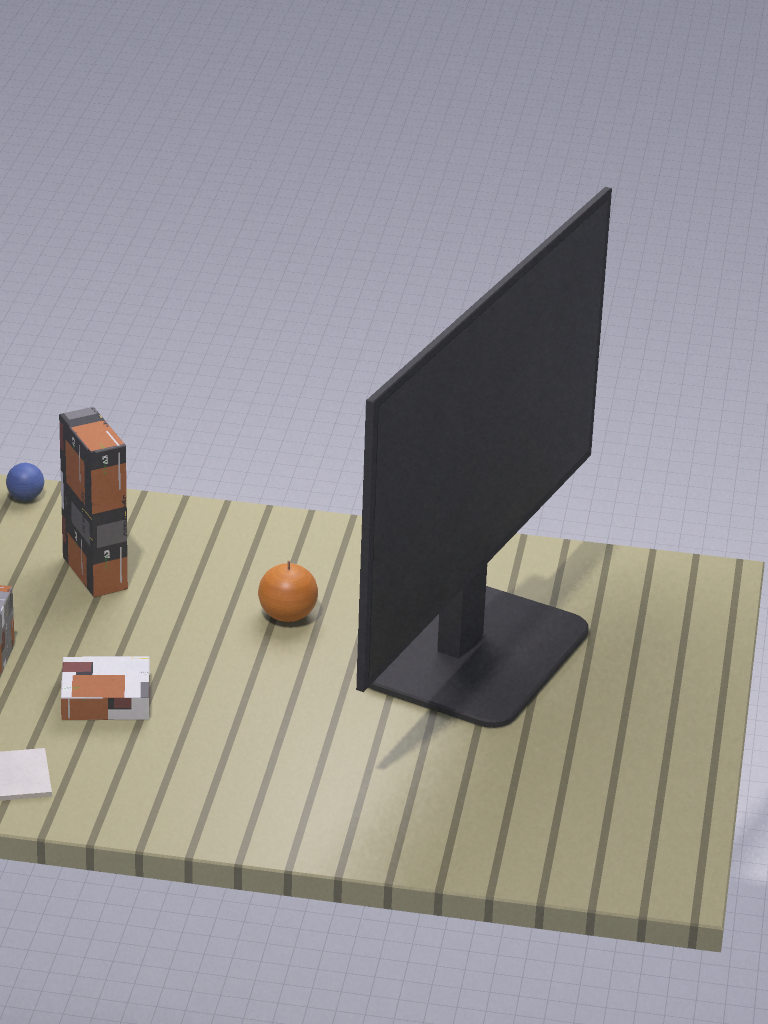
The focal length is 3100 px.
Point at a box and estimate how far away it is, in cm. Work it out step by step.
Position in the image: (105, 688)
Opposite edges: (61, 688), (149, 688)
Size in the image = 149 - 61 = 88 px
True size ≈ 8.6 cm
Depth = focal length · true size / size in the image = 3100 · 8.6 / 88 = 303.0 cm
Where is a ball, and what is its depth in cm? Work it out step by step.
Position in the image: (25, 481)
Opposite edges: (25, 463), (25, 500)
Size in the image = 500 - 463 = 37 px
True size ≈ 4.0 cm
Depth = focal length · true size / size in the image = 3100 · 4.0 / 37 = 335.1 cm
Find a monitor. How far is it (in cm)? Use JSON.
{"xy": [480, 484], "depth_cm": 303.3}
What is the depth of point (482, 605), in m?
3.159
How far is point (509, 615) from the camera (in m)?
3.212
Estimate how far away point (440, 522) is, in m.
2.967
